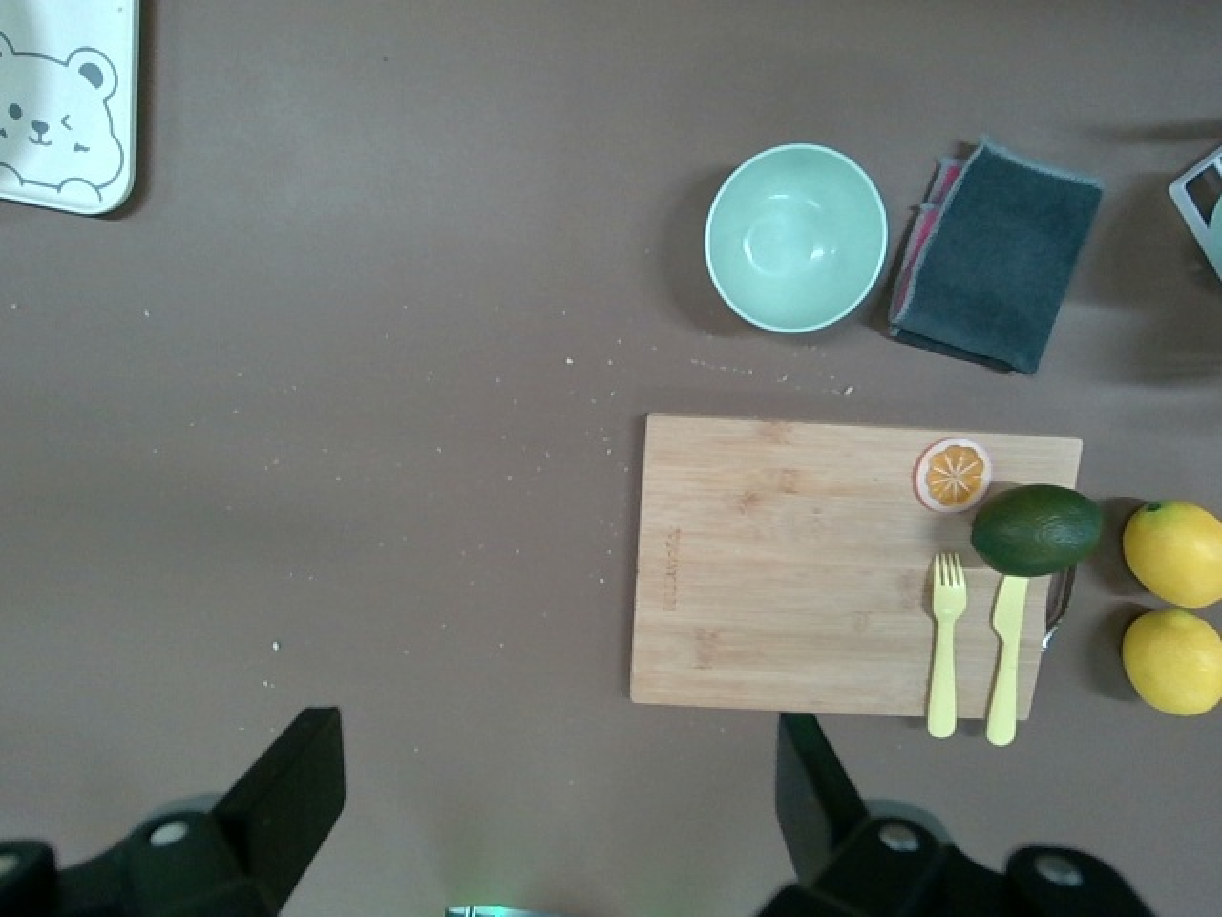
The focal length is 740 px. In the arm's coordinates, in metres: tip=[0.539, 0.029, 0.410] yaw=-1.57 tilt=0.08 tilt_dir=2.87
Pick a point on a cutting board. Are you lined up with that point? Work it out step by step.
Cutting board: pixel (787, 549)
Spot straight below the gripper: (608, 435)
Gap right in the image ≈ 0.138 m
Gap up in the image ≈ -0.088 m
Image right, in the arm's axes = (cos(yaw), sin(yaw)) = (cos(-1.57), sin(-1.57)) = (0.001, -1.000)
Image up, in the arm's axes = (-sin(yaw), cos(yaw)) = (1.000, 0.001)
Move = gap right * image right + gap up * image up = 0.138 * (0.001, -1.000) + (-0.088) * (1.000, 0.001) = (-0.088, -0.138) m
Target = tip + move = (0.539, 0.029) + (-0.088, -0.138) = (0.451, -0.109) m
Length of the move = sqrt((-0.088)^2 + (-0.138)^2) = 0.164 m
Lined up (within 0.02 m)? 0.164 >= 0.02, so no
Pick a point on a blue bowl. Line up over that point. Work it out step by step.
Blue bowl: pixel (795, 230)
Spot straight below the gripper: (608, 435)
Gap right in the image ≈ 0.134 m
Gap up in the image ≈ 0.148 m
Image right, in the arm's axes = (cos(yaw), sin(yaw)) = (cos(-1.57), sin(-1.57)) = (0.001, -1.000)
Image up, in the arm's axes = (-sin(yaw), cos(yaw)) = (1.000, 0.001)
Move = gap right * image right + gap up * image up = 0.134 * (0.001, -1.000) + 0.148 * (1.000, 0.001) = (0.148, -0.134) m
Target = tip + move = (0.539, 0.029) + (0.148, -0.134) = (0.687, -0.105) m
Length of the move = sqrt(0.148^2 + (-0.134)^2) = 0.200 m
Lined up before the move (within 0.02 m)? 0.200 >= 0.02, so no
